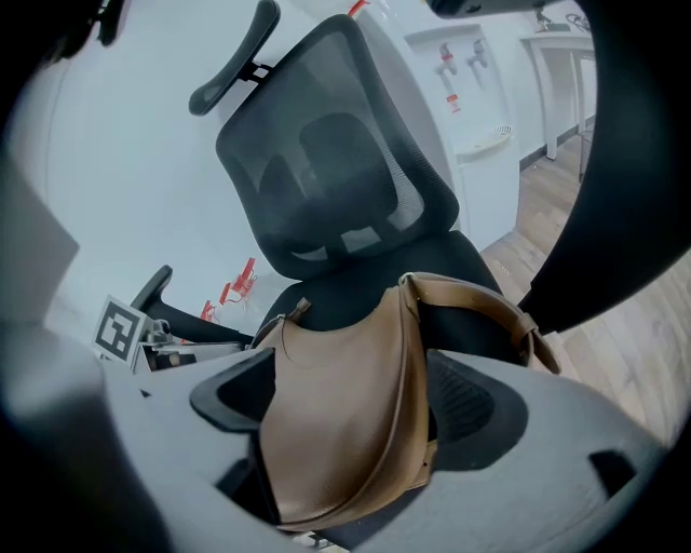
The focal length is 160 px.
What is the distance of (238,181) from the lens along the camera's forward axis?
394mm

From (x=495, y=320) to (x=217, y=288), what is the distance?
2.982 feet

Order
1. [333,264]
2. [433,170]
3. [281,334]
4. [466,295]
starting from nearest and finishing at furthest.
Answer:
[466,295] → [433,170] → [281,334] → [333,264]

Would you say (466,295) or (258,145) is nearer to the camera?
(466,295)

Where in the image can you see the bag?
(335, 422)

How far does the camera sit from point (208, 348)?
0.137 meters

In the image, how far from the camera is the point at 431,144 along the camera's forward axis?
29.0 centimetres

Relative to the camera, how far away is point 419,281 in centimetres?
17.6

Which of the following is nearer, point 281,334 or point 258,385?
point 258,385

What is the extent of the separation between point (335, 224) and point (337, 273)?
0.394 ft

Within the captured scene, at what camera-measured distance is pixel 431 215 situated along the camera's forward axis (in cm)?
28.2

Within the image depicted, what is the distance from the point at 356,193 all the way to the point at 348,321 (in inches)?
9.34

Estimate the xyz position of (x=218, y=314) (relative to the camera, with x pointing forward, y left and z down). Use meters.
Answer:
(0.550, 0.524, 0.177)

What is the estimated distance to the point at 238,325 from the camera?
533 millimetres

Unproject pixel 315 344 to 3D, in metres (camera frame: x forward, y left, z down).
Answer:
(0.210, 0.043, 0.100)

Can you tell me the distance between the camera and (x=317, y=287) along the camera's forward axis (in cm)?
39.5

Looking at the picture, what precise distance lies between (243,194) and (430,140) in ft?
1.659

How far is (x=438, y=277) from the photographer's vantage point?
0.535 feet
